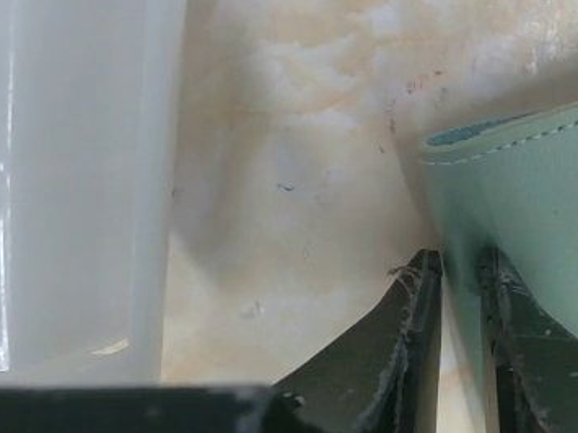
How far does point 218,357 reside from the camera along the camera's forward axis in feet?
0.52

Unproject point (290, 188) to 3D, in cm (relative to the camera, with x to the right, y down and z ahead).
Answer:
(0.1, -0.6, 14.8)

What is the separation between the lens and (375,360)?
9.3 cm

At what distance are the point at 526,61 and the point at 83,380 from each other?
11.2cm

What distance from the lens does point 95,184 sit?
14.8 centimetres

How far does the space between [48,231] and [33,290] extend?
0.041 feet

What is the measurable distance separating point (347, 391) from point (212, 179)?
7.4 cm

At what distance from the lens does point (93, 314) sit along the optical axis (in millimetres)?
156

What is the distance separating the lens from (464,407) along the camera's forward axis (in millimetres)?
162

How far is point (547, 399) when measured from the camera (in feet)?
0.25

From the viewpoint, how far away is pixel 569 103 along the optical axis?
127 millimetres

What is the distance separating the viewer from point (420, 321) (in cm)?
10.8

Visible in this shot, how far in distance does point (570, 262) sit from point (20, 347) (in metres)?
0.11

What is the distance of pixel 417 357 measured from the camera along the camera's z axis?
0.10 metres

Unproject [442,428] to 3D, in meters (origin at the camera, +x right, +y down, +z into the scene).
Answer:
(0.036, 0.050, 0.164)

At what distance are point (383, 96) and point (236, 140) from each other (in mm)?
30

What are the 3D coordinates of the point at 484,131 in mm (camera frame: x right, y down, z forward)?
(37, -16, 130)

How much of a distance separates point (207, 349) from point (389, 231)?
0.05 m
